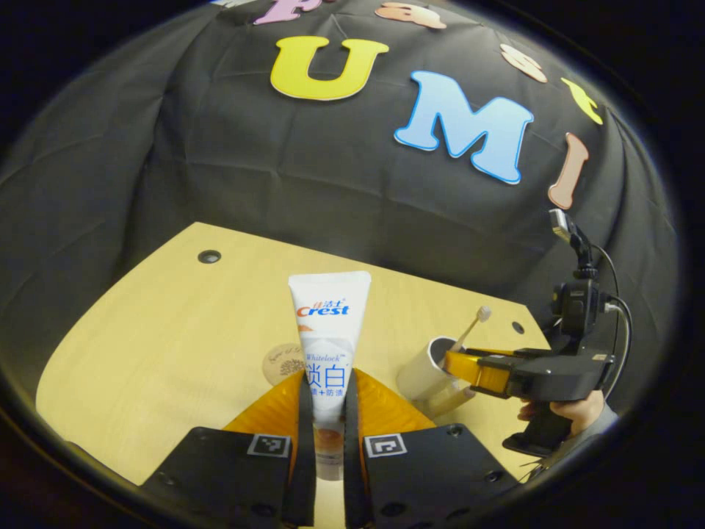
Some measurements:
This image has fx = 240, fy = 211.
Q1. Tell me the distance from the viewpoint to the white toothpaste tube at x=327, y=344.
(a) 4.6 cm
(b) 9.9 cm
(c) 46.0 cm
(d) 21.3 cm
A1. b

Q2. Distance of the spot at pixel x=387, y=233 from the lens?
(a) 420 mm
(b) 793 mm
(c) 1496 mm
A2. b

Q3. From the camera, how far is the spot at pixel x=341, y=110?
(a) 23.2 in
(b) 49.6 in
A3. a

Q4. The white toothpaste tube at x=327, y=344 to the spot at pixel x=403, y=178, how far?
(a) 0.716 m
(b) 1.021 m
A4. a

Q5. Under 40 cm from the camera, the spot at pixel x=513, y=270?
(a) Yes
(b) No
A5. b

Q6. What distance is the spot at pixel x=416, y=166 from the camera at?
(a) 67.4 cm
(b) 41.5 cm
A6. a

